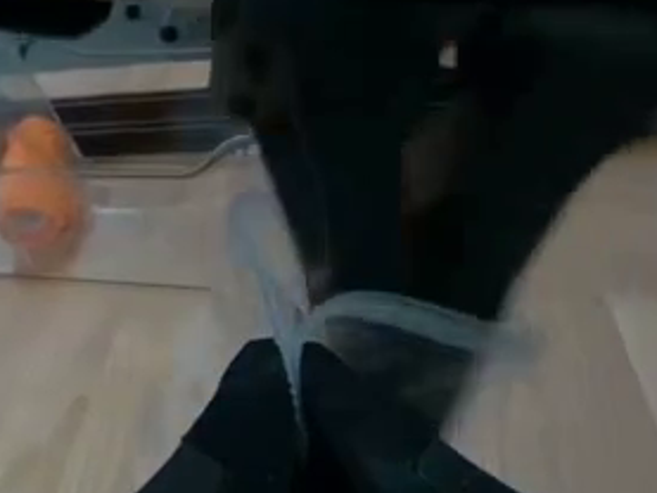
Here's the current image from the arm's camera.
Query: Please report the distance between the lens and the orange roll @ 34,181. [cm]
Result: 44.6 centimetres
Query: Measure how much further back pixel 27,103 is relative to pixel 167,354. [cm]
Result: 8.6 centimetres
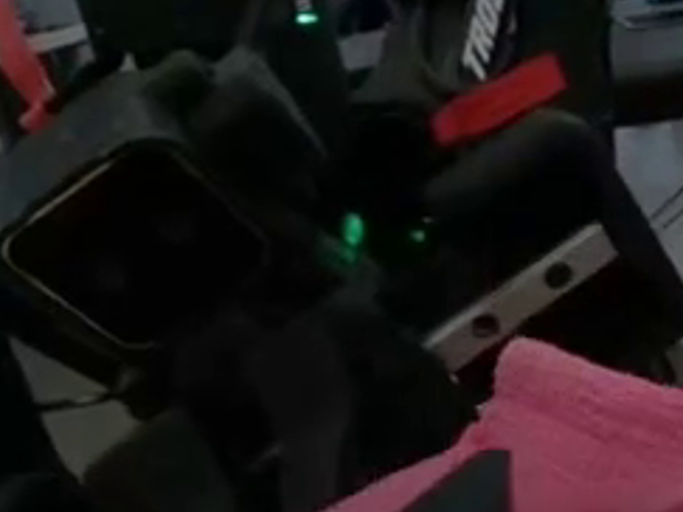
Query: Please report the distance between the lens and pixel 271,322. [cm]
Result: 21.1 centimetres
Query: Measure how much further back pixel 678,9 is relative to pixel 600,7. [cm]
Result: 68.3 centimetres
